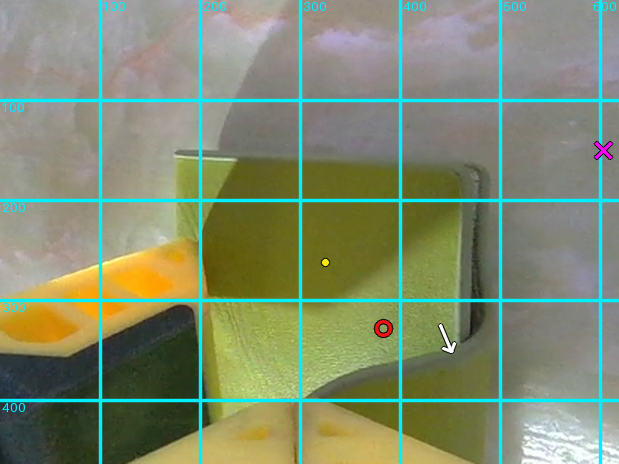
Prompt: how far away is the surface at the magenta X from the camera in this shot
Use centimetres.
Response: 10.9 cm

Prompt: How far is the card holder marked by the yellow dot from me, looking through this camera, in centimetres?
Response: 12.0 cm

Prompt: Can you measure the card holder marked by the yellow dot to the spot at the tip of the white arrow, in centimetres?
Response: 3.0 cm

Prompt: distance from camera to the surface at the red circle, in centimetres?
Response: 11.6 cm

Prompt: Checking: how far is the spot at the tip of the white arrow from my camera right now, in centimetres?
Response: 11.0 cm

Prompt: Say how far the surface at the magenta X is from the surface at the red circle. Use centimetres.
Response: 5.3 cm

